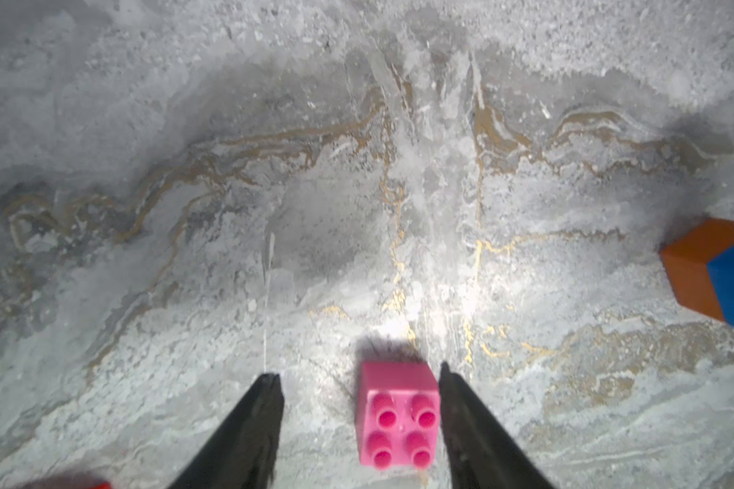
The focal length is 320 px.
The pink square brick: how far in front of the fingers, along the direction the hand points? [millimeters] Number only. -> 18
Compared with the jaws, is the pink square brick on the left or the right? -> right
